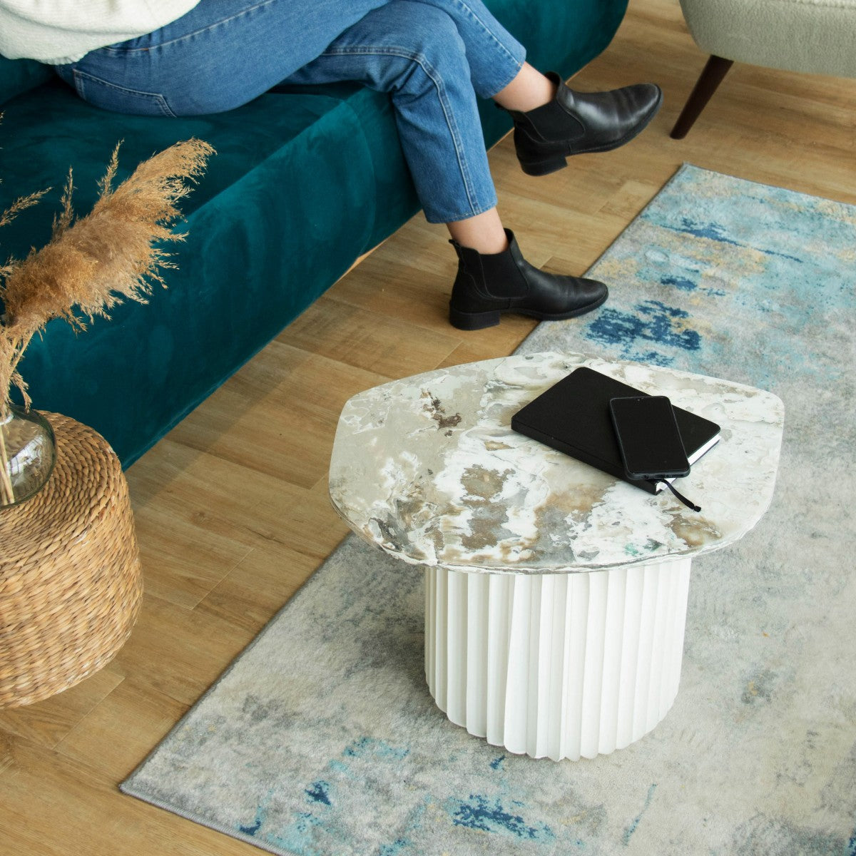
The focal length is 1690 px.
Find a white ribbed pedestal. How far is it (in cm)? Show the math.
Location: (556, 655)
Edges: (425, 660), (682, 650)
Size in the image = √((682 - 425)² + (660 - 650)²) = 257 px
Actual size ≈ 29.4 cm
Distance = focal length × actual size / size in the image = 1690 × 29.4 / 257 = 193.3 cm
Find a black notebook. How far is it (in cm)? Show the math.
Location: (593, 423)
Edges: (518, 411), (715, 444)
Size in the image = √((715 - 518)² + (444 - 411)²) = 200 px
Actual size ≈ 22.3 cm
Distance = focal length × actual size / size in the image = 1690 × 22.3 / 200 = 188.4 cm
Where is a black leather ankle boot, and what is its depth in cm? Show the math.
Location: (515, 288)
Edges: (454, 285), (606, 295)
Size in the image = √((606 - 454)² + (295 - 285)²) = 152 px
Actual size ≈ 24.9 cm
Distance = focal length × actual size / size in the image = 1690 × 24.9 / 152 = 276.8 cm
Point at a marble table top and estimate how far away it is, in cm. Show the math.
Location: (535, 489)
Edges: (329, 472), (775, 472)
Size in the image = 775 - 329 = 446 px
Actual size ≈ 48.5 cm
Distance = focal length × actual size / size in the image = 1690 × 48.5 / 446 = 183.8 cm
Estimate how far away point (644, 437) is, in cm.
185.1
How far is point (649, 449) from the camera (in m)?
1.835
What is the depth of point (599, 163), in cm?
332.5
